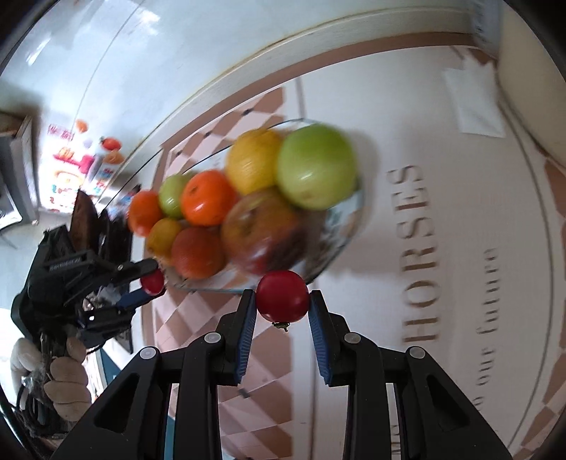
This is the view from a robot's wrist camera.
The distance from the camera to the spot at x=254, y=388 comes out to 8 inches.
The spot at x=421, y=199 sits 6 inches from the camera.
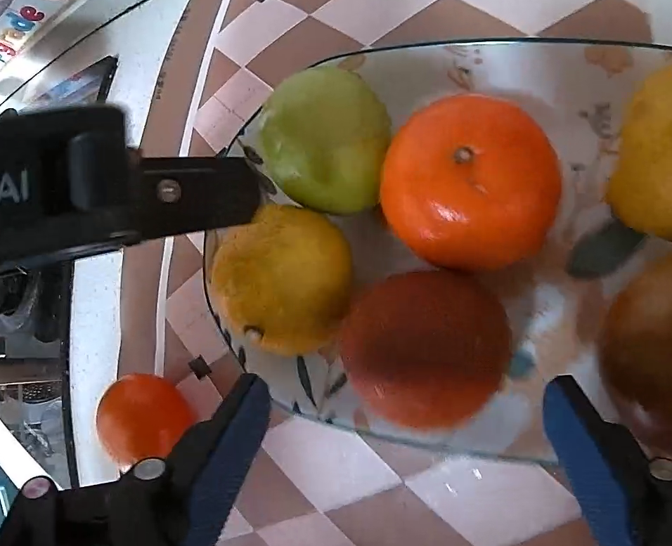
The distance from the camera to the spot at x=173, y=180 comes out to 4 inches.
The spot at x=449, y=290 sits 5 inches from the camera.
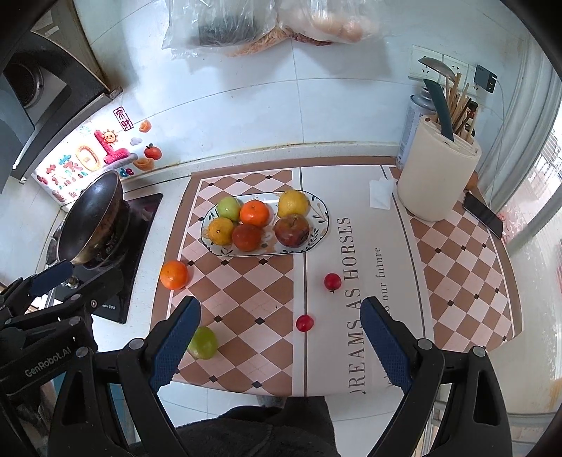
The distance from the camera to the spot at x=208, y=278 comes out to 17 inches.
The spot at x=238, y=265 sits 18 inches from the camera.
